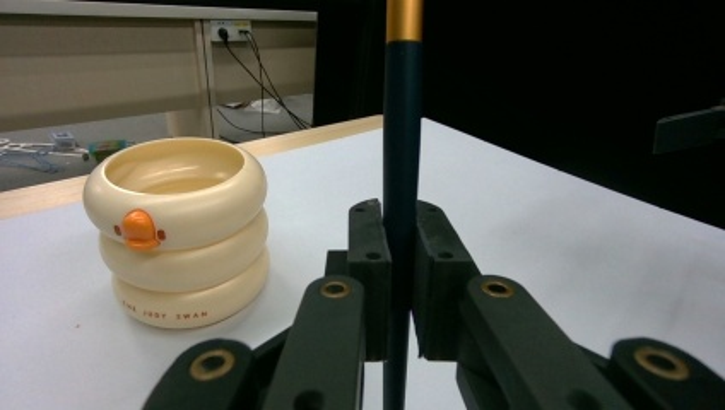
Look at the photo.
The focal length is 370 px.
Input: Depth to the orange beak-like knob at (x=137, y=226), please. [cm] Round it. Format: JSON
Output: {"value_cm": 19}
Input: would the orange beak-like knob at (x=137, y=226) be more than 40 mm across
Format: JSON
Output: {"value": false}
